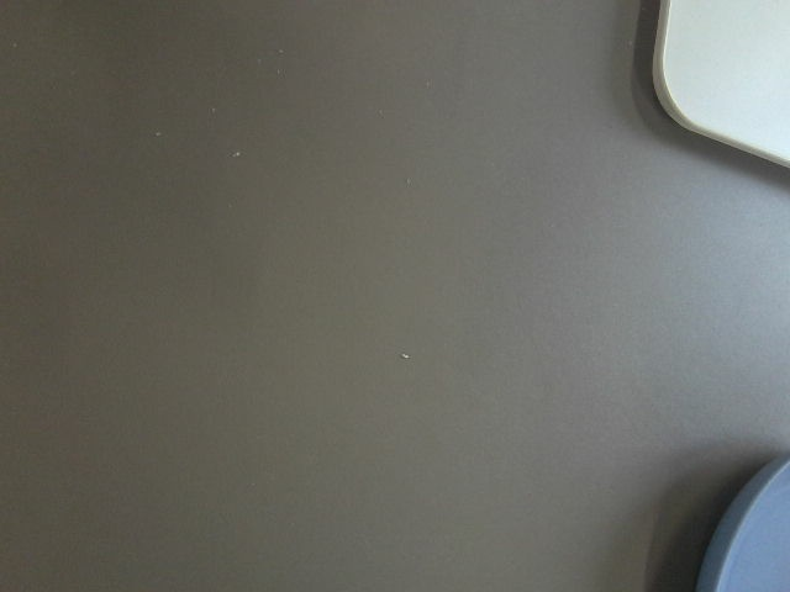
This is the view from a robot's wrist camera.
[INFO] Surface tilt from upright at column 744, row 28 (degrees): 89 degrees
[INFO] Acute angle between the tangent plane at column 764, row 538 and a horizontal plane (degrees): 6 degrees
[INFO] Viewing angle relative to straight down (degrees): 20 degrees
